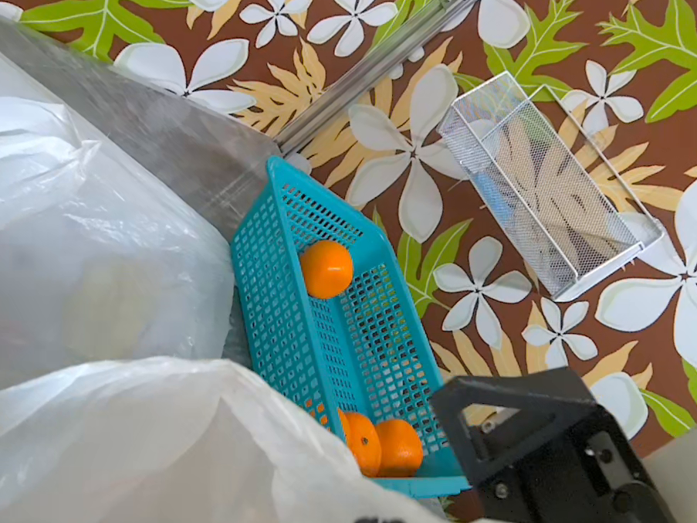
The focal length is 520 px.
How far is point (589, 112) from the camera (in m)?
0.72
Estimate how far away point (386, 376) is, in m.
0.69
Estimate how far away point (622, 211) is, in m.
0.70
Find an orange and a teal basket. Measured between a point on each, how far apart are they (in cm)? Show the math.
Orange: pixel (326, 259), depth ≈ 66.4 cm
Teal basket: pixel (341, 353), depth ≈ 69.3 cm
Difference in the image plane ≈ 11.8 cm
Depth difference = 69.3 − 66.4 = 2.9 cm
Total distance = √(difference in the image plane² + depth difference²) = √(11.8² + 2.9²) = 12.2 cm
